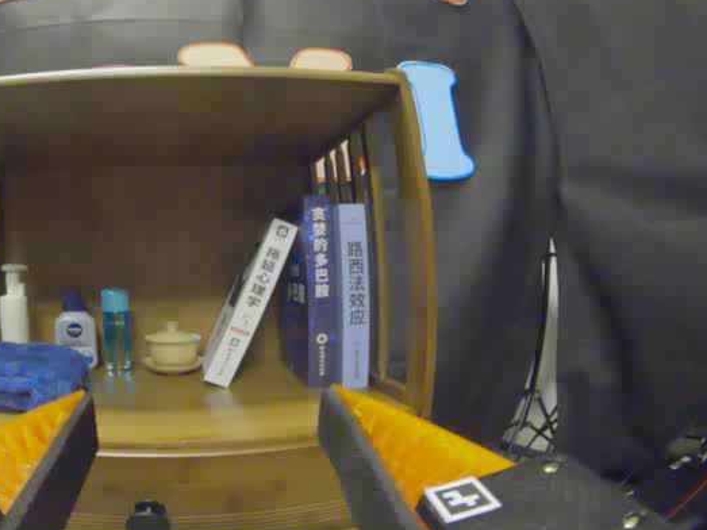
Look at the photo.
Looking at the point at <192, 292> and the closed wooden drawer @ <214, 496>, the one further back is the point at <192, 292>.
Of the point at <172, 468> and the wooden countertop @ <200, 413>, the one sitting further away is the wooden countertop @ <200, 413>.
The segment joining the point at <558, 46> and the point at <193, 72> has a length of 1.10 m.
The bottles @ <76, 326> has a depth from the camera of 0.53 m.
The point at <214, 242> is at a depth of 0.68 m.
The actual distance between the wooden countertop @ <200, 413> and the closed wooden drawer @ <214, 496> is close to 0.11 m.
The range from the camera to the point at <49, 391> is 0.33 m.
